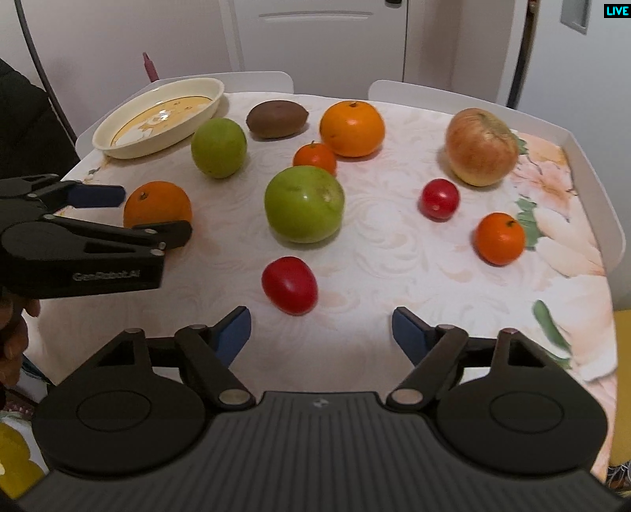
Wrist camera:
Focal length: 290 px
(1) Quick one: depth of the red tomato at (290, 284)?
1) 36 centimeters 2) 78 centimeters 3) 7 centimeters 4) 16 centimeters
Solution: 4) 16 centimeters
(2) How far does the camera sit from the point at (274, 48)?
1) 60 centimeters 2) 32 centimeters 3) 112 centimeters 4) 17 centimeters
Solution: 3) 112 centimeters
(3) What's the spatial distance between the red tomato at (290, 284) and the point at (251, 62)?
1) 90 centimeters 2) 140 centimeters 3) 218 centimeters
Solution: 2) 140 centimeters
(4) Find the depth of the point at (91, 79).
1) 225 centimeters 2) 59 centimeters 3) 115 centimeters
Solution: 2) 59 centimeters
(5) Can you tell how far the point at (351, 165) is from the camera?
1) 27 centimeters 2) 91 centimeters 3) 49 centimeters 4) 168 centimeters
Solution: 1) 27 centimeters
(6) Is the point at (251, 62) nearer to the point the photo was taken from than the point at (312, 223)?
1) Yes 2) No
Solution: 2) No
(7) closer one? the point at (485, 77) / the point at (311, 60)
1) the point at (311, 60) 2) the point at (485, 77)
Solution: 2) the point at (485, 77)
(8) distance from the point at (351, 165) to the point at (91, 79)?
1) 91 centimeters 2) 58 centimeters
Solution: 1) 91 centimeters
